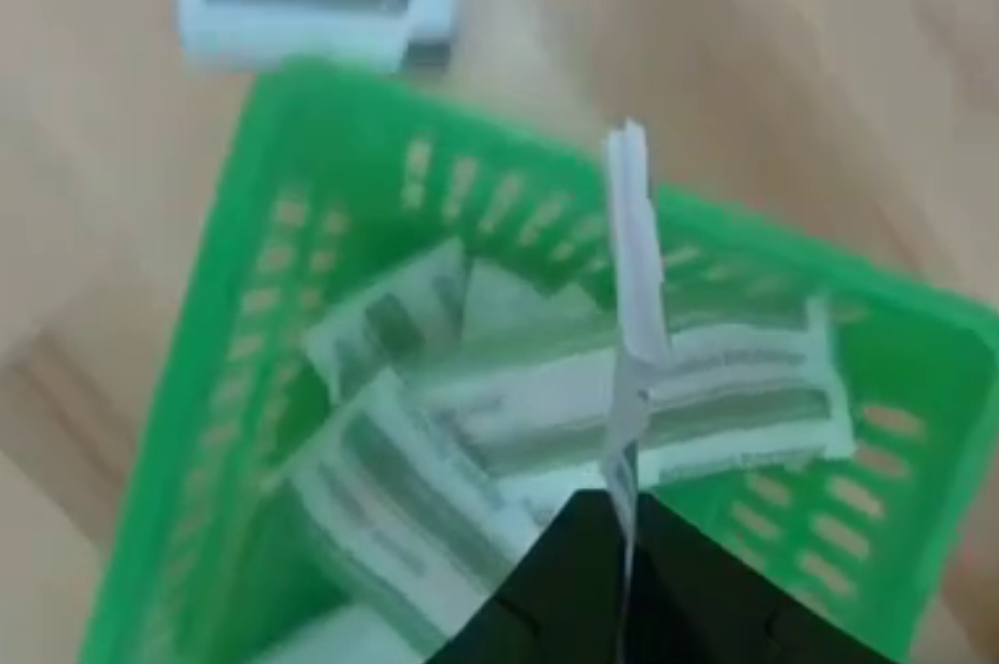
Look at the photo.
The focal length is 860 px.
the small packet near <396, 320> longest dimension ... 2.9 cm.
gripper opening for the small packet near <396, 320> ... 1.3 cm.
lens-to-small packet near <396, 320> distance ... 14.7 cm.
